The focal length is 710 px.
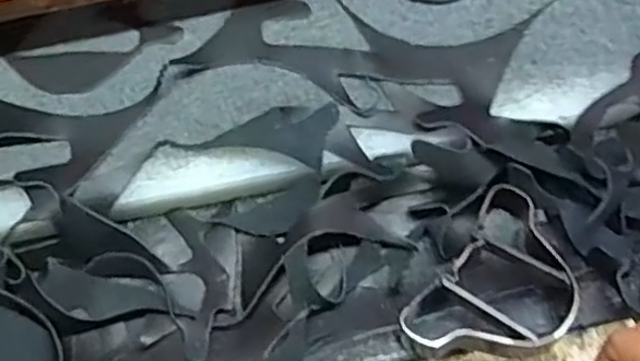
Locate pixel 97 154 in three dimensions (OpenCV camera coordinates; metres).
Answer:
(-0.161, -0.019, 0.517)

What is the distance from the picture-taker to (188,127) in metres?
0.521

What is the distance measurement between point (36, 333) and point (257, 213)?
0.558 ft

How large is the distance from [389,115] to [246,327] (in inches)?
7.22

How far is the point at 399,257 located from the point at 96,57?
0.273m

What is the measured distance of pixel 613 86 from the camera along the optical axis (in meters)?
0.525

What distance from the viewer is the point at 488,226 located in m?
0.520

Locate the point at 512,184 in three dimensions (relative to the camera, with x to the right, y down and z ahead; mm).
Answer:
(136, 3, 499)

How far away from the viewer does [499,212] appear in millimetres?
527

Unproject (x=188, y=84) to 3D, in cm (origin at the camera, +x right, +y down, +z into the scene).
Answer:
(-9.8, -7.1, 53.2)

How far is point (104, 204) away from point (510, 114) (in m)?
0.300

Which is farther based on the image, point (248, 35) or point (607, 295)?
point (248, 35)

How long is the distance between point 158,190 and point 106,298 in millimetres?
84

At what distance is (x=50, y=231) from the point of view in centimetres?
50.4

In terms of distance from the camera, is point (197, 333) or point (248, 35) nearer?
point (197, 333)

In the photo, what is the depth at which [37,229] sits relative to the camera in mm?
504

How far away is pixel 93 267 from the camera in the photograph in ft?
1.677

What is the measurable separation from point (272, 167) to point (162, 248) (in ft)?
0.339

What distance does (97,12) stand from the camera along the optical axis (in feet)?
1.804

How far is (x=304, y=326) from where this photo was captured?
1.593ft
